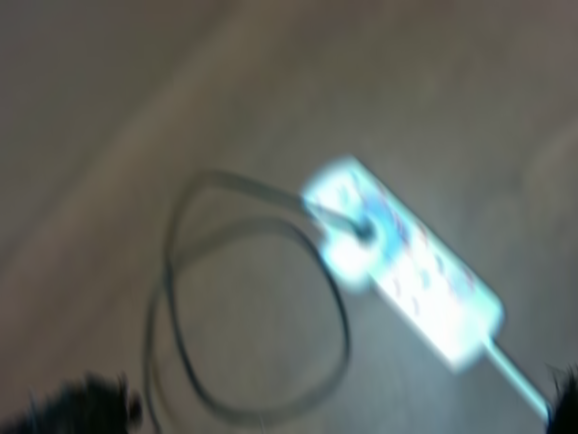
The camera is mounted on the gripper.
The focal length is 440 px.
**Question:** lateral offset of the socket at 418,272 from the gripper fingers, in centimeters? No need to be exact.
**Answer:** 6 to the right

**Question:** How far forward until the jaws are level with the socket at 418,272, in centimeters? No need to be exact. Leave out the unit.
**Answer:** 26

